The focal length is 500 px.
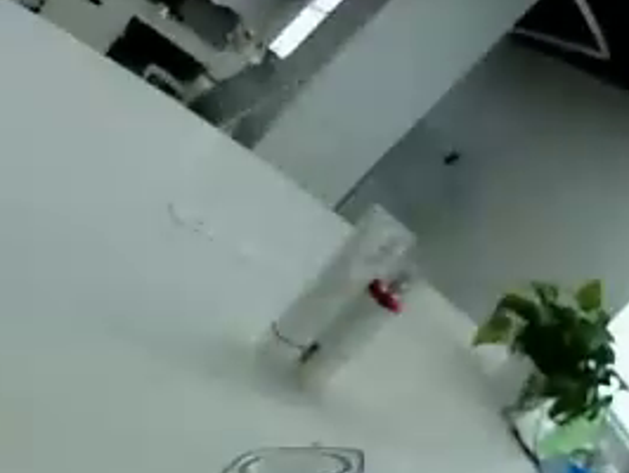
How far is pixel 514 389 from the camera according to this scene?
40.90 inches

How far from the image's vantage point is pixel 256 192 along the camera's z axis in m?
0.956

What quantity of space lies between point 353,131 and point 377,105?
228 millimetres

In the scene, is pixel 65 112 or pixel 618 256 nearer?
pixel 65 112

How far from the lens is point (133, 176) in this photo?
0.598 meters

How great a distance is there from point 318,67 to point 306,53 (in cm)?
25.0

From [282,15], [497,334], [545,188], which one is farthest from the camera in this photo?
[282,15]

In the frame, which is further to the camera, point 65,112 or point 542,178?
point 542,178

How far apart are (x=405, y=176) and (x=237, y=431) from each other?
140.75 inches

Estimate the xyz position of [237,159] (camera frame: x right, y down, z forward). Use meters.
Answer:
(-0.162, -0.166, 1.058)

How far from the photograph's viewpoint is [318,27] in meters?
3.180

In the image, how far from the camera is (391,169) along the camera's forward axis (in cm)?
392.5

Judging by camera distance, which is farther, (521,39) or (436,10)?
(521,39)

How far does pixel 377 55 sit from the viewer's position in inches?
115.72

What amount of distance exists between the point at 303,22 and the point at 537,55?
2665 mm

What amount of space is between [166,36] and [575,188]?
2.457m

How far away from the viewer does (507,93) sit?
3.571 metres

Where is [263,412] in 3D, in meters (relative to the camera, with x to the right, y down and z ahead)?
(-0.043, 0.147, 0.401)

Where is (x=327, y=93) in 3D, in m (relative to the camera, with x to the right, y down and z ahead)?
(0.079, -0.871, 2.963)

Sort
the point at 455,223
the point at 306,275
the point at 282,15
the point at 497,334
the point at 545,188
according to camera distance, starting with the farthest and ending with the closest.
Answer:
1. the point at 282,15
2. the point at 455,223
3. the point at 545,188
4. the point at 497,334
5. the point at 306,275

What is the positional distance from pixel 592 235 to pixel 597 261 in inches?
6.99

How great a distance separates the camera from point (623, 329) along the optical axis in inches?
86.46

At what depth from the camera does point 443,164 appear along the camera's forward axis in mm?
3608
